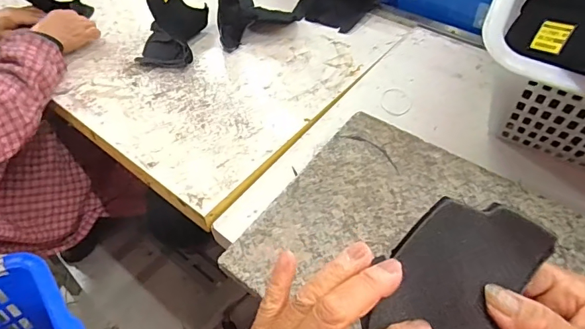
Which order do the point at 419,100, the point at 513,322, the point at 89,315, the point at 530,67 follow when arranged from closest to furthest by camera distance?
the point at 513,322 < the point at 530,67 < the point at 419,100 < the point at 89,315

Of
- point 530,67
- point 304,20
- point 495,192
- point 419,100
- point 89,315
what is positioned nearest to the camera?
point 530,67

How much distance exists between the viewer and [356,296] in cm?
21.8

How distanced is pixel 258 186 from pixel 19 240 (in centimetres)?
43.9

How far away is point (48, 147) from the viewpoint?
808 millimetres

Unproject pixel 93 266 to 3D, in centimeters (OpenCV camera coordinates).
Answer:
(-56.9, 29.1, 125.7)

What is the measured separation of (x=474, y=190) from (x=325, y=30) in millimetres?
421

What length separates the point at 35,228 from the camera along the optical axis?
777 mm

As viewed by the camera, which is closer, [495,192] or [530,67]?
[530,67]

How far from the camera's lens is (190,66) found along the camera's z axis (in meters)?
0.752

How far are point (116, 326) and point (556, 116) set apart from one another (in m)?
1.101

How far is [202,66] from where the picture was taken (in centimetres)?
75.1

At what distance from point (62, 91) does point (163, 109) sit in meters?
0.185

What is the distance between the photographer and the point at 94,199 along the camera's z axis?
2.965 ft

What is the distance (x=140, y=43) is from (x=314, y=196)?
1.567 feet

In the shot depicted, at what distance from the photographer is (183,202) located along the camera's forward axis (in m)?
0.568

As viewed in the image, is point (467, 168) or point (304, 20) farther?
point (304, 20)

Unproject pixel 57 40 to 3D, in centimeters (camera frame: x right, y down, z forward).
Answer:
(-40.0, -21.3, 72.5)

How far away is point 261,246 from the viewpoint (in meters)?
0.516

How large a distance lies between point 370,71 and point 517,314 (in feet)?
1.790

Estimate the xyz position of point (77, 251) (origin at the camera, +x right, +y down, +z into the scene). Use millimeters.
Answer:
(-616, 247, 1251)

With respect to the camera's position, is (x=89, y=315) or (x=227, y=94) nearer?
(x=227, y=94)

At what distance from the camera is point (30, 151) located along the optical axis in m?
0.781
